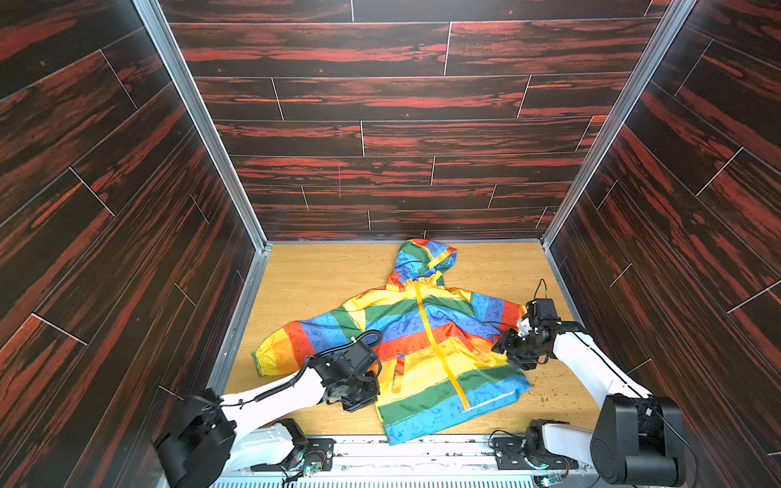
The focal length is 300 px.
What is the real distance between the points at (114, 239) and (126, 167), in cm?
15.9
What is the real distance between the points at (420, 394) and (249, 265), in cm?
83.4
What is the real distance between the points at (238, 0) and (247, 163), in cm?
42.2
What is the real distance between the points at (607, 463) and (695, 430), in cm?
43.2
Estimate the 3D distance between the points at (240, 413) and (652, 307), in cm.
95.1
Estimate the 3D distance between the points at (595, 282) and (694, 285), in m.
0.314
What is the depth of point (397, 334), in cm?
94.0
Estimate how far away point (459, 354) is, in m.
0.910
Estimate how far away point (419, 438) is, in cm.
78.4
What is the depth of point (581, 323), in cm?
104.6
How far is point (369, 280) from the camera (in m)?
1.115
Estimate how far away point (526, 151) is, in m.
0.941
